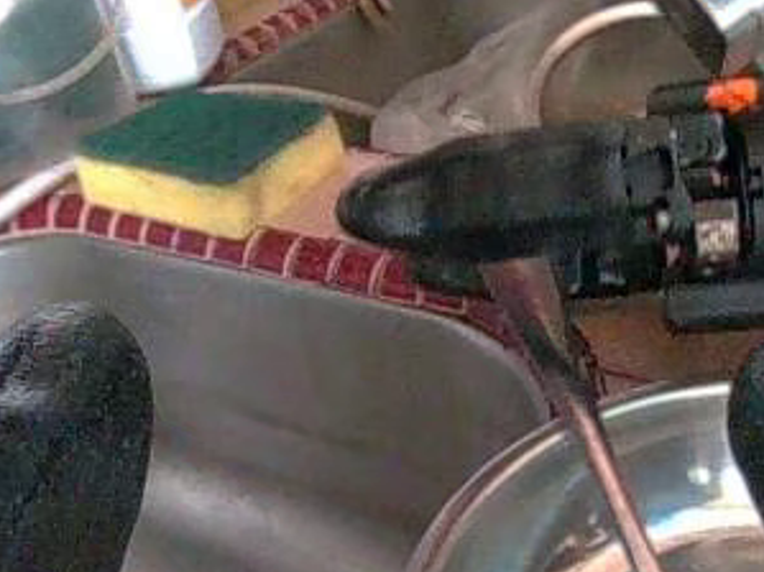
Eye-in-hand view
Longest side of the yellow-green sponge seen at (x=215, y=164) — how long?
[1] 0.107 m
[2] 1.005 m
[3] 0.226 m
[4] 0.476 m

[1]

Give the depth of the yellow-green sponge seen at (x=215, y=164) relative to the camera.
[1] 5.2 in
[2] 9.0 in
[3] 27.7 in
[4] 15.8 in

[4]

